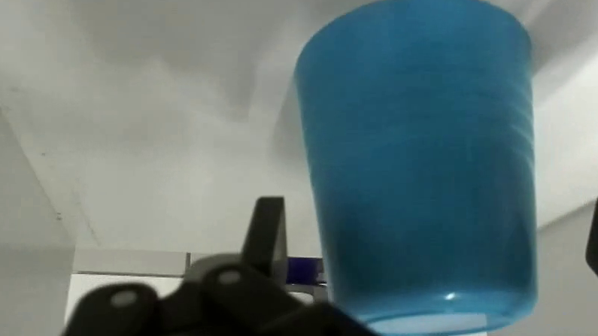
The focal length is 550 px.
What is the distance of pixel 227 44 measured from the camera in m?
0.187

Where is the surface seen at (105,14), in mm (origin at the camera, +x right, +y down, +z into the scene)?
(-57, -46, 175)

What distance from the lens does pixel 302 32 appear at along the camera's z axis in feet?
0.593

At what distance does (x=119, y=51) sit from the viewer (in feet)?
0.627

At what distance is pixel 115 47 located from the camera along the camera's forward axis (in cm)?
18.9

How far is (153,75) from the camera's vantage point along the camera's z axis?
202 millimetres

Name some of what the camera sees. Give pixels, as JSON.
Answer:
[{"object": "cup", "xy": [421, 140]}]

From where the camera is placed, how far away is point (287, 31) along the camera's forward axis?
18.0 centimetres

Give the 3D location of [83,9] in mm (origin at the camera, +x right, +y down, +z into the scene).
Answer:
(-63, -47, 173)

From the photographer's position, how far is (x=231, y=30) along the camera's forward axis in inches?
7.09

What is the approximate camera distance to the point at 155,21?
0.177 metres
